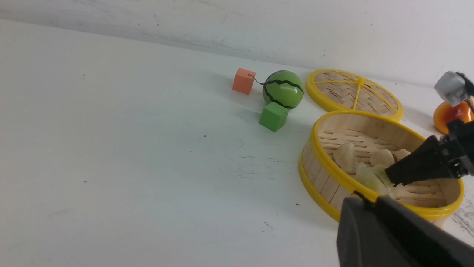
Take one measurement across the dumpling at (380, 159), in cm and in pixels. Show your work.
Real span: about 3.3 cm
Opposite edges: (371, 164), (391, 154)
Span in the image = sqrt((391 - 371)^2 + (164 - 154)^2) = 22 px
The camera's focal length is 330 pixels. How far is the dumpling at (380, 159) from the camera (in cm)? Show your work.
Depth = focal length * real span / span in the image = 330 * 3.3 / 22 = 49.5 cm
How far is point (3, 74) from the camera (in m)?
0.55
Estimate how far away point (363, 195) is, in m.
0.41
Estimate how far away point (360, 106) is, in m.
0.68
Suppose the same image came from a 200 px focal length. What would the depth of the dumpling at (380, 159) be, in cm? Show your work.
Depth = focal length * real span / span in the image = 200 * 3.3 / 22 = 30.0 cm
